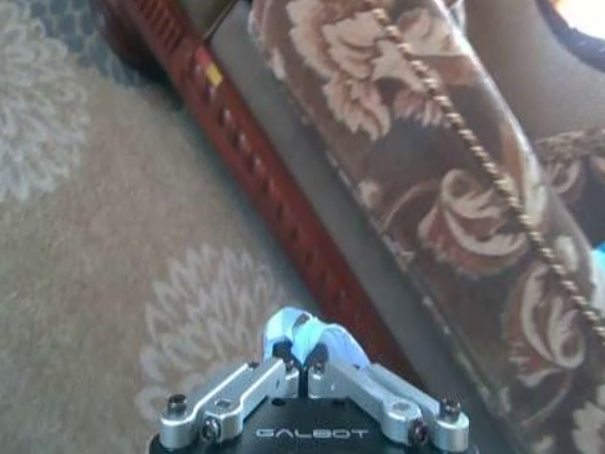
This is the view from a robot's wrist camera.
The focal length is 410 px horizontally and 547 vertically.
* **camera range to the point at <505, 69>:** 127.3 cm
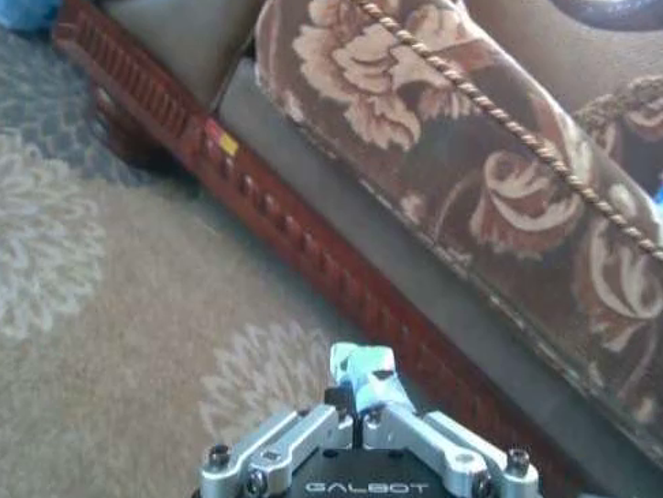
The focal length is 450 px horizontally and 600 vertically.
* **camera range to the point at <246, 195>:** 72.5 cm
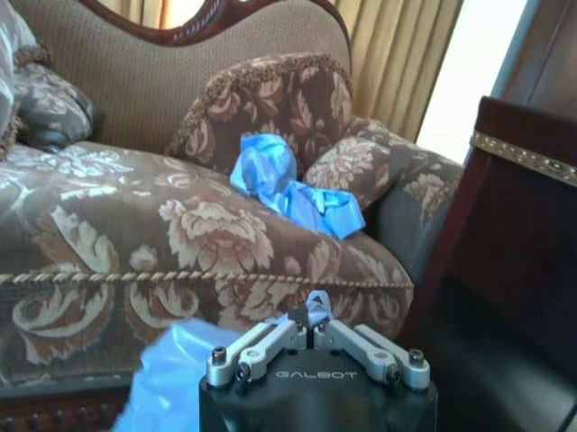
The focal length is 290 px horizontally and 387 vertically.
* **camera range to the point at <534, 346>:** 31.0 cm
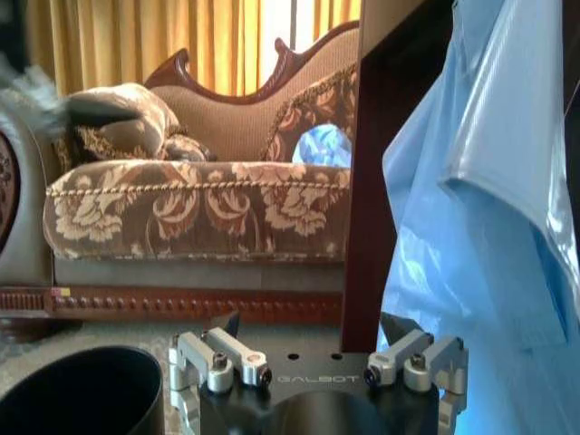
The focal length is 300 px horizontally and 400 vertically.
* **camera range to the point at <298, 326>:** 110.5 cm
